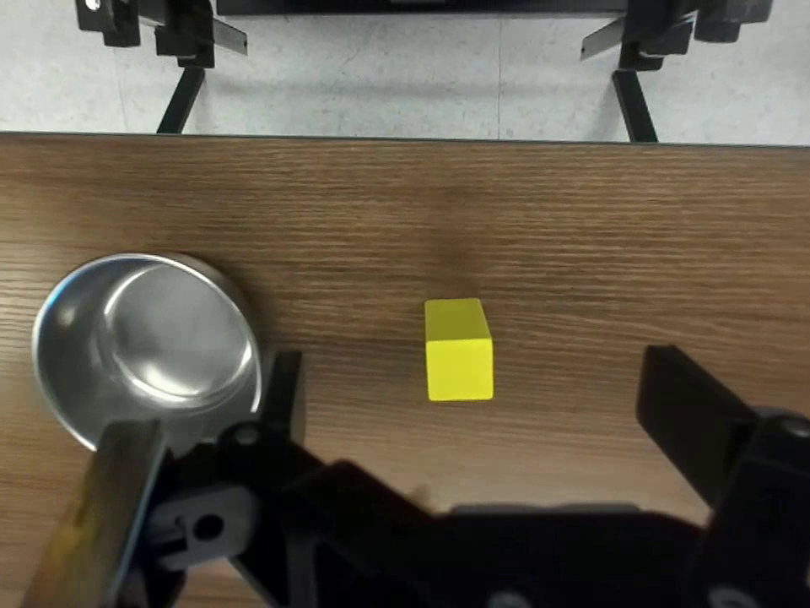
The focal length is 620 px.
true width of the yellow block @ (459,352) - 29 mm
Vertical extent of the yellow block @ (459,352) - 64 mm
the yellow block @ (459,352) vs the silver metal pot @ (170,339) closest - the yellow block
